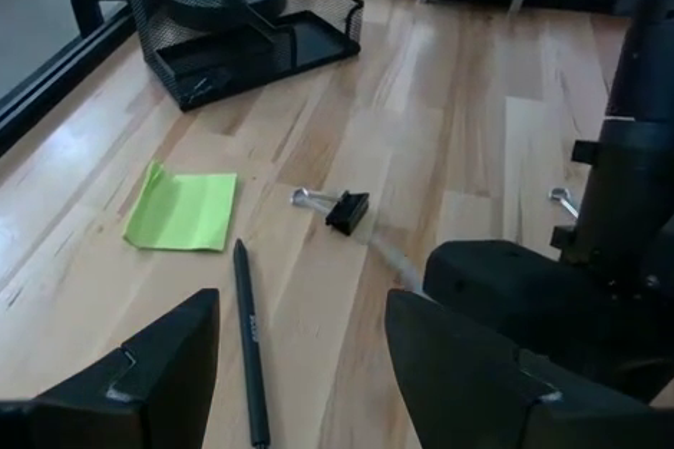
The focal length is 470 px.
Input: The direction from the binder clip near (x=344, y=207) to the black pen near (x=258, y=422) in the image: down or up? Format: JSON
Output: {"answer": "down"}
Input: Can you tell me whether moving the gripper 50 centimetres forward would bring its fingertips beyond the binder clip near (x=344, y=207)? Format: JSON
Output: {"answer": true}
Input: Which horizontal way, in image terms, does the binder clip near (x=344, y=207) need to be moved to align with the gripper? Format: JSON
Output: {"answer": "left"}
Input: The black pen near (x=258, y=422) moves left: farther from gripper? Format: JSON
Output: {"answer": true}
